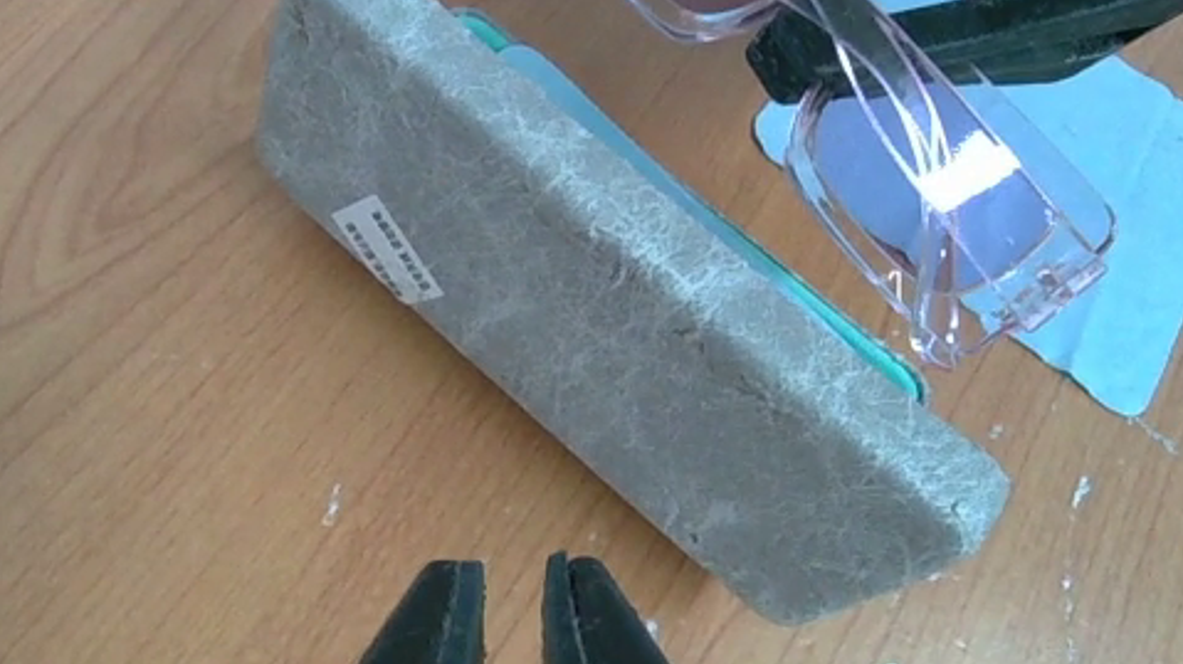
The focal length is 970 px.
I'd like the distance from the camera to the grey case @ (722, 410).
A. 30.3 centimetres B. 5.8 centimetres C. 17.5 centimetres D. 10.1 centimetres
C
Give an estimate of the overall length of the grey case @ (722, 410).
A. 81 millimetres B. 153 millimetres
B
